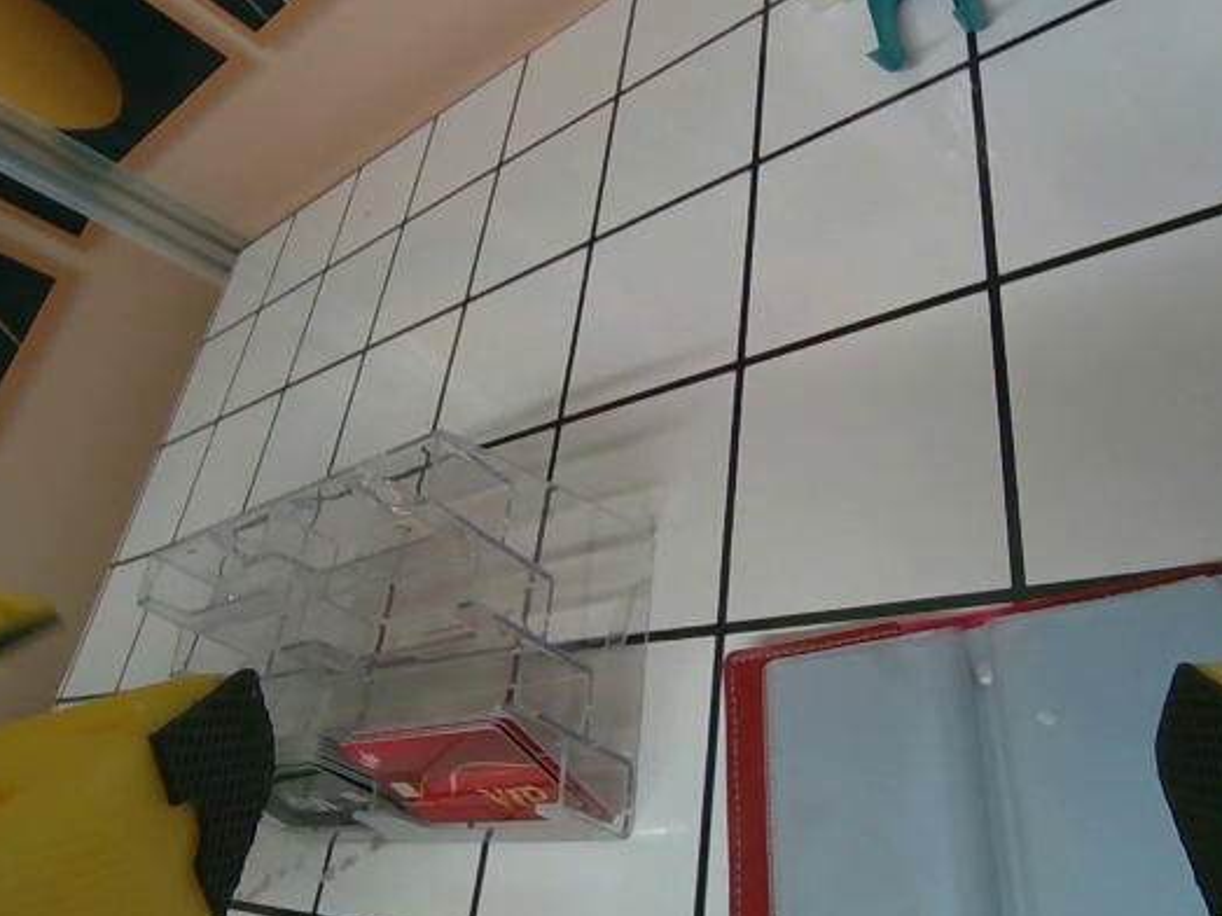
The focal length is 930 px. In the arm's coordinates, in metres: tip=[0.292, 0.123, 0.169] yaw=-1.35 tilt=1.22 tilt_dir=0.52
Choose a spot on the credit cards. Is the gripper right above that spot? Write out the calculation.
Credit cards: pixel (463, 767)
Where the gripper would land: (1177, 890)
Offset right in the image: about -0.192 m
Offset up in the image: about 0.050 m
Image right, in the arm's axes = (cos(yaw), sin(yaw)) = (cos(-1.35), sin(-1.35)) = (0.219, -0.976)
Image up, in the arm's axes = (-sin(yaw), cos(yaw)) = (0.976, 0.219)
Move = offset right * image right + offset up * image up = -0.192 * (0.219, -0.976) + 0.050 * (0.976, 0.219) = (0.007, 0.198) m
Target = tip + move = (0.292, 0.123) + (0.007, 0.198) = (0.299, 0.321) m
Distance to move = sqrt(0.007^2 + 0.198^2) = 0.198 m
Lined up (within 0.02 m)? 0.198 >= 0.02, so no
